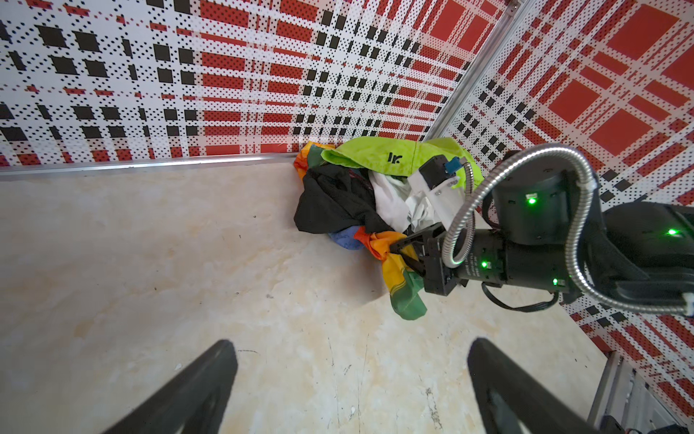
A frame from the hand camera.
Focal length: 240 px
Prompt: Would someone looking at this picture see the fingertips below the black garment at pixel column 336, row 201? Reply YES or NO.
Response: YES

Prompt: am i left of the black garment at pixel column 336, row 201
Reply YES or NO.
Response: NO

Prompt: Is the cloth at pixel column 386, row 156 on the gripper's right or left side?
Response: right

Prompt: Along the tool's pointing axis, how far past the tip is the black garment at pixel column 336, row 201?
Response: 344 mm

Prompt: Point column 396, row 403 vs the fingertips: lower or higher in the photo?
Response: lower

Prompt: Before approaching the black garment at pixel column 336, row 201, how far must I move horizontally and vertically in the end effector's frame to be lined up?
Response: left: 23 mm, down: 90 mm

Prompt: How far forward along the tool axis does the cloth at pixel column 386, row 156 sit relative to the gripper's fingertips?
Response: 396 mm

